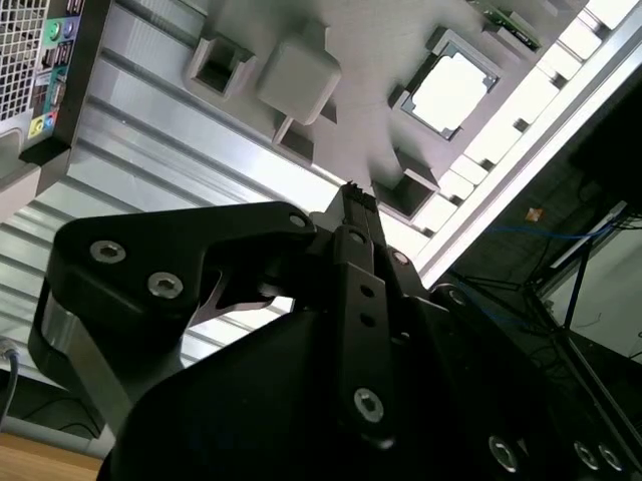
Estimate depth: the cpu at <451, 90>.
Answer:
Somewhere near 28.4 cm.
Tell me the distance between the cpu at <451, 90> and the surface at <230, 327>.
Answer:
My estimate is 32.0 cm.
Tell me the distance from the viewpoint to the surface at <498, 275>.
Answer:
That's 146.3 cm.
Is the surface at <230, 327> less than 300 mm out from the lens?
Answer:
no
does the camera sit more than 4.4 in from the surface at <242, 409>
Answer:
no
